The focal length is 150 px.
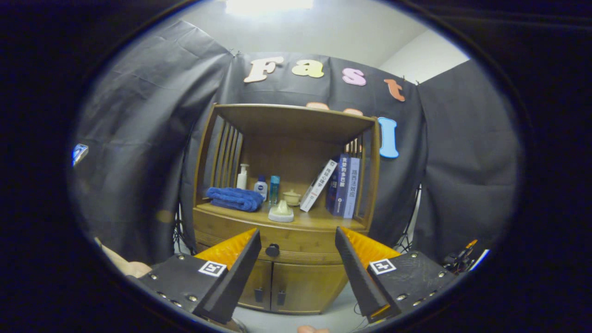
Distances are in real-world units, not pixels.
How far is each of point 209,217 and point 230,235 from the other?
0.282ft

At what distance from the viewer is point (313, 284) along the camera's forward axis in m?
0.353

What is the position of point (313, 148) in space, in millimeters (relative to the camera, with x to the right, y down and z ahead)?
(68, -144, 767)

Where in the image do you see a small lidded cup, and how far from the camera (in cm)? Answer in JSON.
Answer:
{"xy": [292, 196], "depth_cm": 63.1}

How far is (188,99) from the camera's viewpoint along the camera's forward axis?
614 millimetres

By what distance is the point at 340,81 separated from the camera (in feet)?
2.889

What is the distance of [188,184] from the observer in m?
0.702

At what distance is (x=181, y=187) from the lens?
2.287 ft

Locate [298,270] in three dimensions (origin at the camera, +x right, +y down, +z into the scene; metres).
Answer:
(-0.006, 0.329, 0.354)

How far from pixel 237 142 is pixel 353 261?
773 mm

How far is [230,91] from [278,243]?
44.59 inches

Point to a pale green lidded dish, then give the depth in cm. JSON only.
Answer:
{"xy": [281, 212], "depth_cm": 41.3}

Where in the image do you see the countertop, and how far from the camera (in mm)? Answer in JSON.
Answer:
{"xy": [319, 223], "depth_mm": 431}

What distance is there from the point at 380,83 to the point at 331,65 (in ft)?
1.413

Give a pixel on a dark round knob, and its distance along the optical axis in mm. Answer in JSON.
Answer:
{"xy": [272, 250], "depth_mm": 337}

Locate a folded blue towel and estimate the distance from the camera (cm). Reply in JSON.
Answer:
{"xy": [233, 199], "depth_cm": 44.1}

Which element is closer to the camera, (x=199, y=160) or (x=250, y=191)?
(x=199, y=160)

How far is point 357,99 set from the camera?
2.819 ft

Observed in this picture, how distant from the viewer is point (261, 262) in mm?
353

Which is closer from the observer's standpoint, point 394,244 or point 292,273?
point 292,273

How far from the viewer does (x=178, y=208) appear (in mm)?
696

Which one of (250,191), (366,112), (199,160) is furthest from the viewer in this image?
(366,112)
